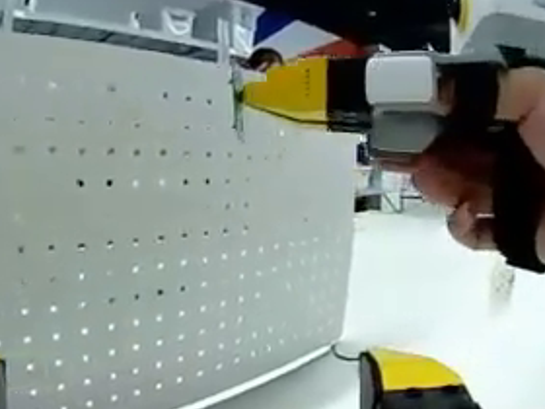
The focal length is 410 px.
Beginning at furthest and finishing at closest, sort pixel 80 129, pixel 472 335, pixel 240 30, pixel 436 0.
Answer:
pixel 436 0
pixel 240 30
pixel 472 335
pixel 80 129

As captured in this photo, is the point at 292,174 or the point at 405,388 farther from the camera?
the point at 292,174

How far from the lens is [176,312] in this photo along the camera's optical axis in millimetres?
385

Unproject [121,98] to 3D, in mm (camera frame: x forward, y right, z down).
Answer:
(316, -123, -88)

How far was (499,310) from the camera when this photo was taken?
0.726 meters

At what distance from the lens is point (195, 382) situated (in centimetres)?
41.6

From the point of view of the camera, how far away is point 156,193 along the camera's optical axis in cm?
35.3

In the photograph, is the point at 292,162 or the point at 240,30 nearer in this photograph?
the point at 292,162

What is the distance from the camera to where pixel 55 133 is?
0.279m

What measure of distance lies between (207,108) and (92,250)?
6.75 inches

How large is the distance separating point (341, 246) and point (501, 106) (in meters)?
0.434

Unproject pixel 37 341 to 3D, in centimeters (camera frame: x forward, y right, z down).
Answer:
(28.5, -18.5, 11.8)

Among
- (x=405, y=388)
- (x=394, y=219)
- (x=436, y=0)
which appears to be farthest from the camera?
(x=436, y=0)

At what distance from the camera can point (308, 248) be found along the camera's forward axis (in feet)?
1.722

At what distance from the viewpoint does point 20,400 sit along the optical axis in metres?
0.274

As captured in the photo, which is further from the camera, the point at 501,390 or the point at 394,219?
the point at 394,219

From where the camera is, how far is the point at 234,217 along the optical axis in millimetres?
424

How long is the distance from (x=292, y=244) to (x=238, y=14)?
289.1 centimetres

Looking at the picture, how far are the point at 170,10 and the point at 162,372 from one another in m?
2.731

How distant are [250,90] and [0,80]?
189 mm

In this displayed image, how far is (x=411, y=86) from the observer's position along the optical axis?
16.5 centimetres

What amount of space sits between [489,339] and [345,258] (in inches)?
12.10

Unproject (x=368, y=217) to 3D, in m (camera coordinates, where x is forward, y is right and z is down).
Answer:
(2.065, 0.494, 0.069)
